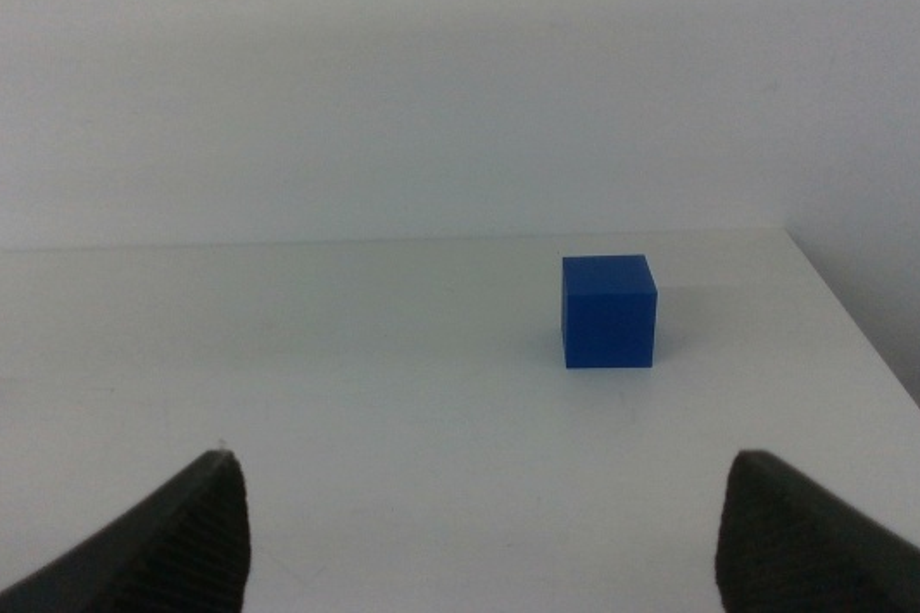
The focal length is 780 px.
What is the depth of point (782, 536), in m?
0.10
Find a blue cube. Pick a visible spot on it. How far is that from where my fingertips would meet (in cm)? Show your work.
Where the fingertips would meet: at (478, 516), depth ≈ 11.9 cm
Blue cube: at (608, 287), depth ≈ 43.5 cm
Forward = object depth − fingertip depth = 43.5 − 11.9 = 31.6 cm
Right of the fingertips ≈ 9.2 cm
Down from the fingertips ≈ -4.2 cm
Total distance = √(forward² + right² + down²) = √(31.6² + 9.2² + (-4.2)²) = 33.2 cm
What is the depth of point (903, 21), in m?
0.54
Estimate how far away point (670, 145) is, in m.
0.59
